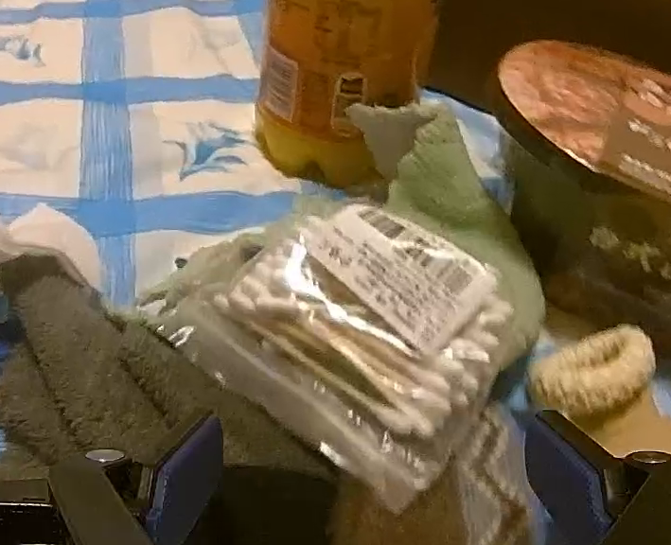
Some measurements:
Operator: How far away does pixel x=502, y=298 sit from the point where this was shot? (in centimeters) Digits only.
Robot: 19.9
Operator: Do you think pixel x=642, y=479 or the grey towel at x=111, y=375 is closer to the camera?
Robot: pixel x=642, y=479
Operator: What is the distance between the camera and pixel x=590, y=118? (in centimeters) Digits only.
Robot: 26.7
Operator: Range to pixel x=426, y=434? (in centimeters) Digits only.
Robot: 18.4
Operator: From the camera's viewpoint, is pixel x=390, y=0 closer in than the swab packet at x=375, y=309?
Robot: No
Operator: Report the point-to-point distance between the swab packet at x=375, y=309 and the grey towel at x=111, y=375. (in centimeters) Digits only.
Robot: 8.8
Operator: Estimate how far from the lens pixel x=318, y=251 is. (in centimeters) Digits only.
Robot: 20.6
Operator: I want to know how far pixel x=345, y=474 is from the camera. (in centimeters) Digits only.
Robot: 18.6
